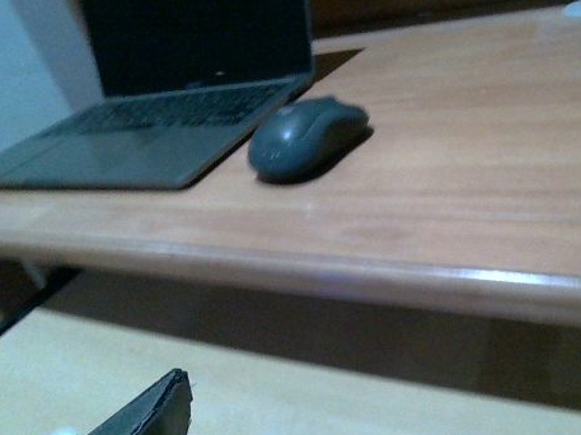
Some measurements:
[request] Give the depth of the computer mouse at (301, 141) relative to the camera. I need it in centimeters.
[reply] 32.0 cm from the camera.
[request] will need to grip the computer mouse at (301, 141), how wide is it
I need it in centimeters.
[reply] Somewhere near 4.9 cm.
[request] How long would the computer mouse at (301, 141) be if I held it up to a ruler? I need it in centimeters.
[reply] Estimated 7.7 cm.
